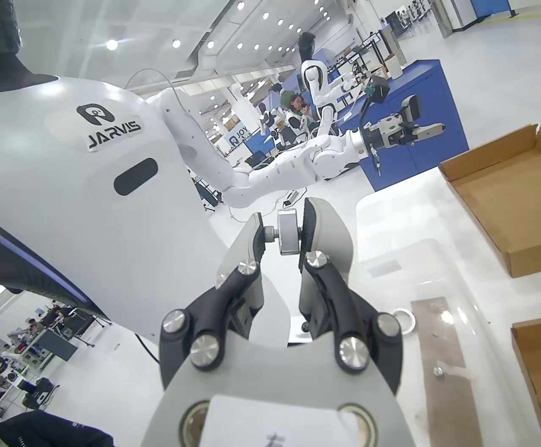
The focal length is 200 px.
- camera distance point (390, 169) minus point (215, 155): 3.3 feet
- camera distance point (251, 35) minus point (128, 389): 10.9 feet
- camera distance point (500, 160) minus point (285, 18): -15.4 feet
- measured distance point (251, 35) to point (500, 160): 22.2 feet
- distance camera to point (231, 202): 2.0 feet
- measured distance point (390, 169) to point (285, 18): 20.1 feet
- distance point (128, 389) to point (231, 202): 8.7 feet
